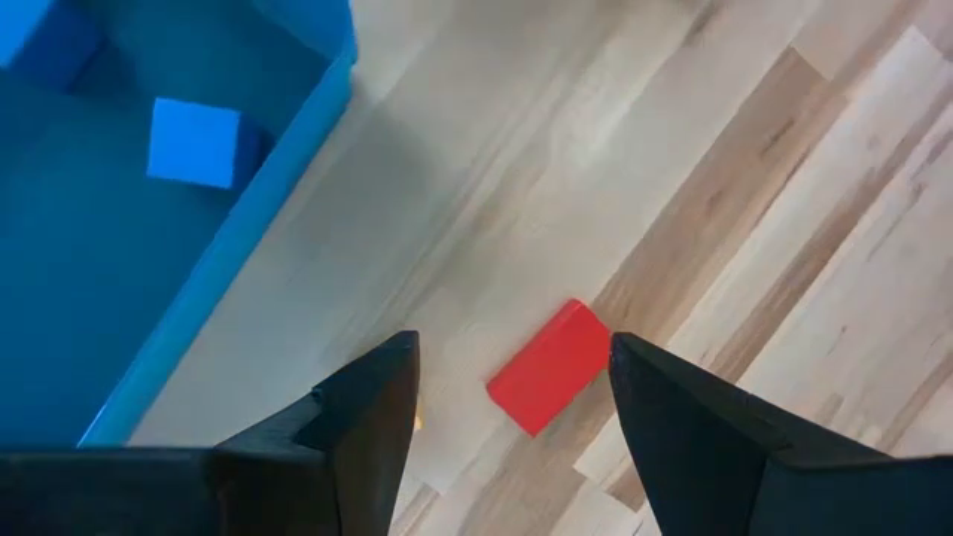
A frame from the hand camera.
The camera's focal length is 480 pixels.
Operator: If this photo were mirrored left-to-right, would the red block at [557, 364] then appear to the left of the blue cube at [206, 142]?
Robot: Yes
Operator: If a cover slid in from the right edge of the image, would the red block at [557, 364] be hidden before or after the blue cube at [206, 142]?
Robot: Before
